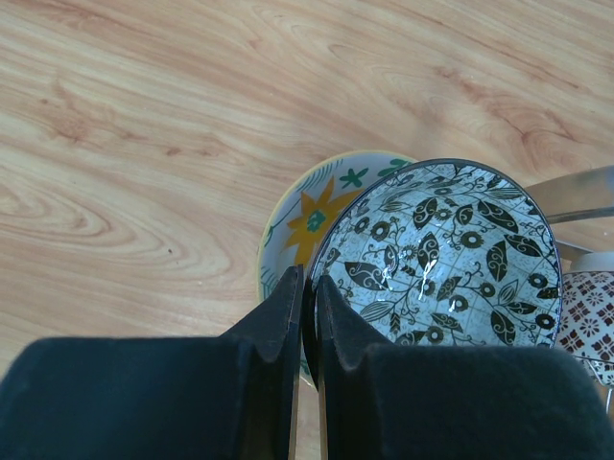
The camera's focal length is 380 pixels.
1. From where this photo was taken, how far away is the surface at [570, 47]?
About 12.1 inches from the camera.
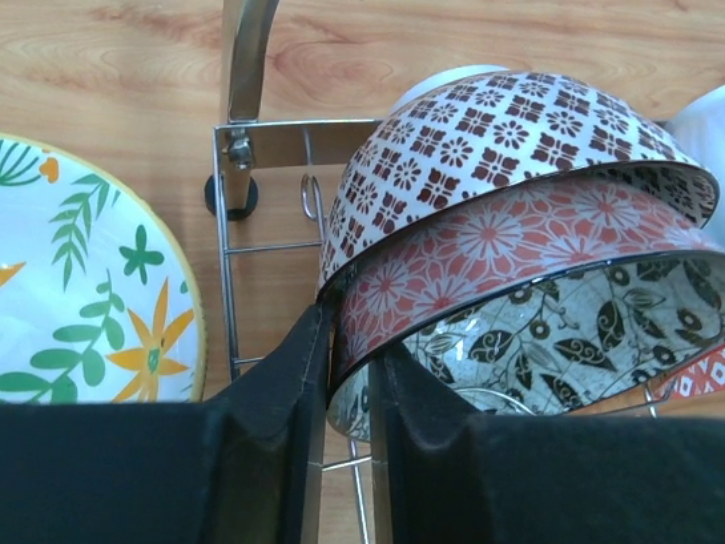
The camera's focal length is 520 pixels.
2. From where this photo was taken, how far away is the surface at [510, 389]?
About 7.5 inches from the camera.
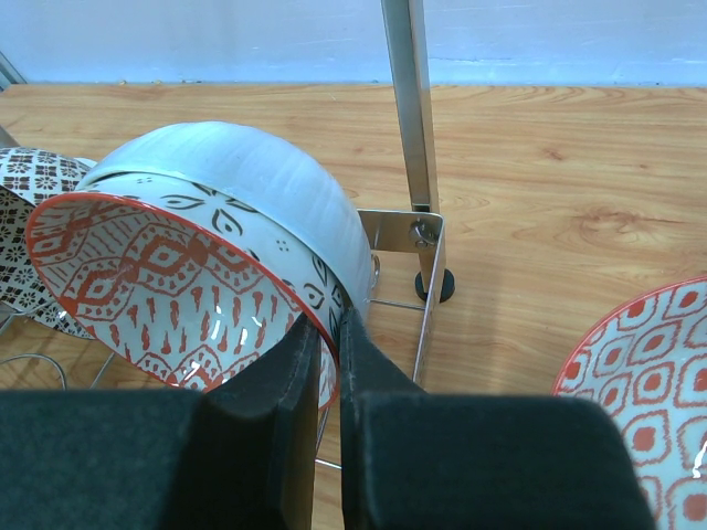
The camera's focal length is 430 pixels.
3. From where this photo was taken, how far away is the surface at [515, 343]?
About 9.1 inches from the camera.
